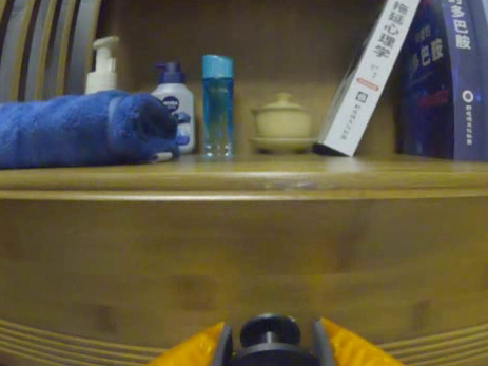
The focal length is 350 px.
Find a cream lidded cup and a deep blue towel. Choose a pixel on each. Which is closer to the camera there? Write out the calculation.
Cream lidded cup: pixel (281, 118), depth ≈ 38.9 cm
Deep blue towel: pixel (66, 129), depth ≈ 19.1 cm
Compare the depths: 19.1 < 38.9
Closer: deep blue towel
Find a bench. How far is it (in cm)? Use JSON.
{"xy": [328, 173], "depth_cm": 14.8}
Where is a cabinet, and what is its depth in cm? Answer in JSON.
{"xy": [266, 257], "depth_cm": 14.0}
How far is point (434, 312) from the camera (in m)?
0.151
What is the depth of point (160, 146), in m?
0.258
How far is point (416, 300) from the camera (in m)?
0.149
